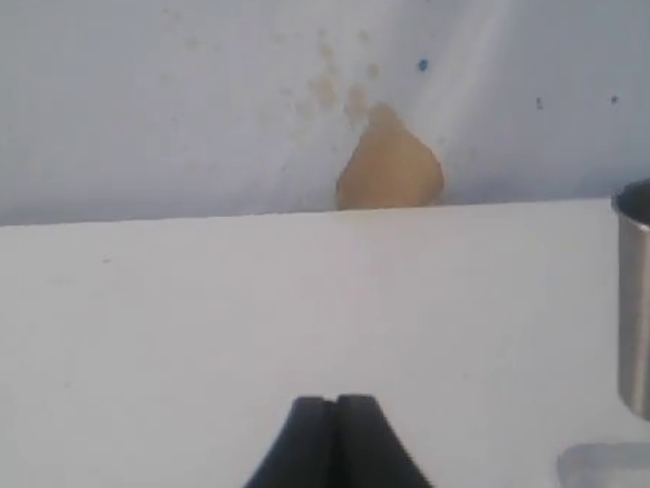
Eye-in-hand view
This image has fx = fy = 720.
depth at the spot at (x=301, y=246) = 68.0 centimeters.
distance from camera to the spot at (x=616, y=179) = 75.8 centimeters.
the spot at (x=509, y=288) depth value = 57.9 centimeters.
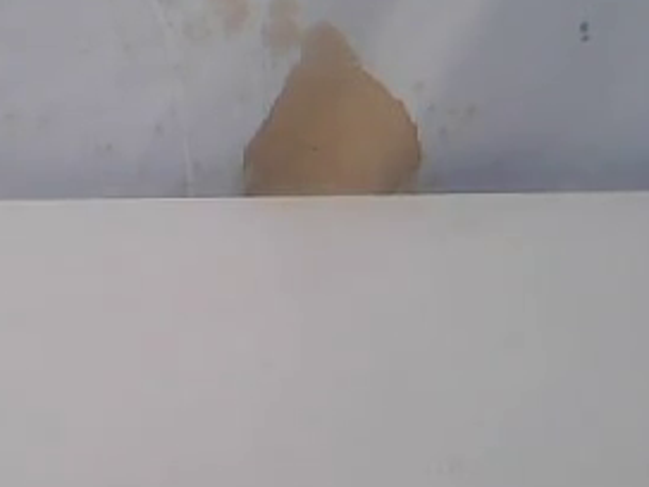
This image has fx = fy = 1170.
depth at the spot at (x=404, y=383) = 54.0 centimeters.
distance from camera to the spot at (x=75, y=364) = 54.7 centimeters.
the spot at (x=423, y=125) depth value = 75.4 centimeters.
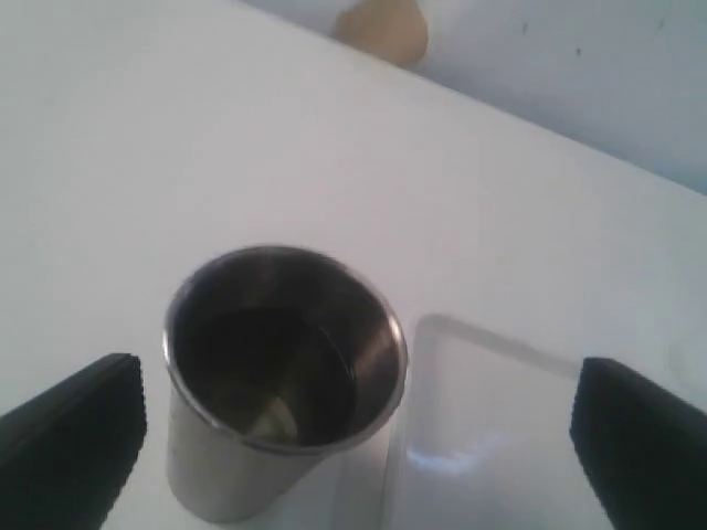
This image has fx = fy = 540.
depth at the white tray at (x=486, y=442) = 33.6 centimeters.
distance from camera to the steel tumbler at (x=283, y=374) = 26.3 centimeters.
the spot at (x=372, y=28) depth value = 66.0 centimeters.
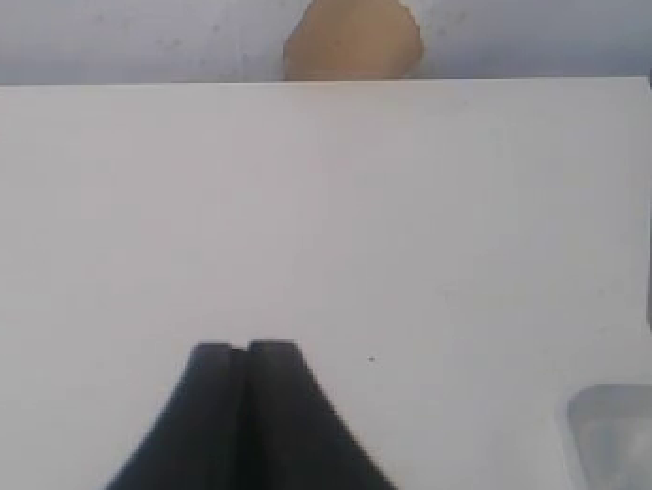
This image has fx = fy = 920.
depth at the spot at (x=55, y=257) = 51.0 centimeters.
distance from camera to the spot at (x=385, y=87) = 73.0 centimeters.
the spot at (x=63, y=212) depth value = 55.3 centimeters.
